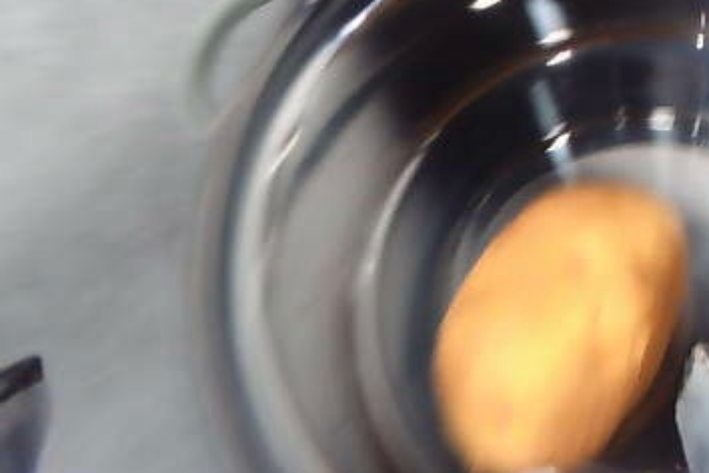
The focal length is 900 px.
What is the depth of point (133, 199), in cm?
44.2
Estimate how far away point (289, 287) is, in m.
0.271
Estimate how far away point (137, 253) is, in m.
0.430
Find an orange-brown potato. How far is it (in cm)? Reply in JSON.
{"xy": [563, 325], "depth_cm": 24.9}
